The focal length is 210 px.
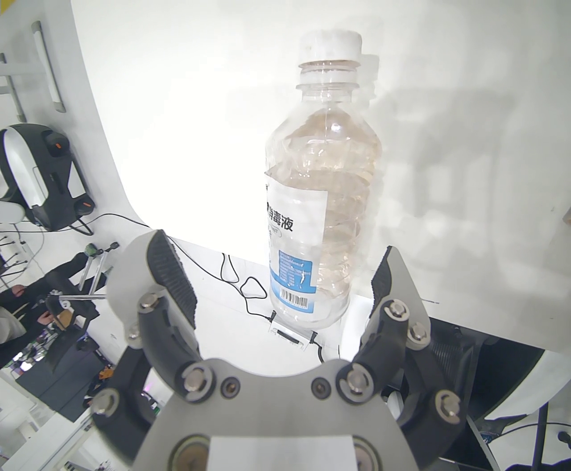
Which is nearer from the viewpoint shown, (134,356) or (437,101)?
(134,356)

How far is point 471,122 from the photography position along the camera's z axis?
0.367 feet

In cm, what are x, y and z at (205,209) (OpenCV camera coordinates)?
(-8.1, -3.1, 23.6)

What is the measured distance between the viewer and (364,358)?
0.224ft

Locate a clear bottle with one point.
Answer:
(319, 196)

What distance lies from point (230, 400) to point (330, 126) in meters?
0.11

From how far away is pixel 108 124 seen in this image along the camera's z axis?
234mm

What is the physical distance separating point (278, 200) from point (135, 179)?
0.783 feet

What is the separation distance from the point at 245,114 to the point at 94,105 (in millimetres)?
1425

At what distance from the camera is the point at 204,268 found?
1326mm

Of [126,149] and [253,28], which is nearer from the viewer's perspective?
[253,28]

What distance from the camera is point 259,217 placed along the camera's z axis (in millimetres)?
209

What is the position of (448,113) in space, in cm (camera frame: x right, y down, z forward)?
(9.7, -7.1, 11.4)

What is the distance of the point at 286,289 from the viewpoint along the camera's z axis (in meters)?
0.14

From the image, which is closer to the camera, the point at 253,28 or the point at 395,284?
the point at 395,284

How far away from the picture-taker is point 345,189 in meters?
0.10

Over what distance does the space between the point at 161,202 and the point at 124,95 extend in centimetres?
11.6

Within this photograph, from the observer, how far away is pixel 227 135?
7.05 inches
